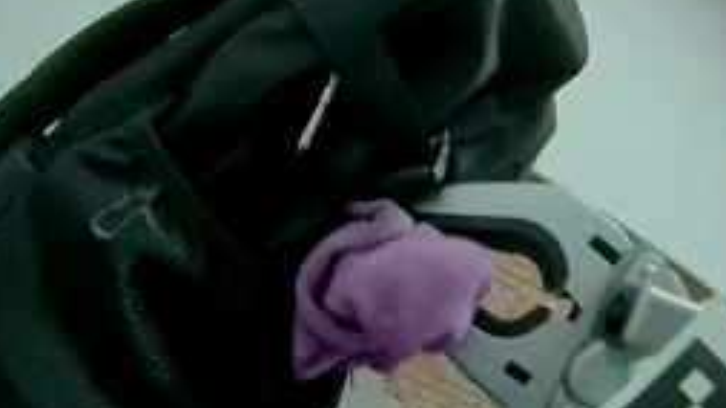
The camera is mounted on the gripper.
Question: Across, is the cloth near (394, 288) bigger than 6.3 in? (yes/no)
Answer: No

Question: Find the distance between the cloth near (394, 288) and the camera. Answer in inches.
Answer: That's 7.0 in.

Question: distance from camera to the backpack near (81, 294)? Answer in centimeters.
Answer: About 17.5 cm from the camera.

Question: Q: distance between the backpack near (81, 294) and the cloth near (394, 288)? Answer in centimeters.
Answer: Around 13.5 cm.

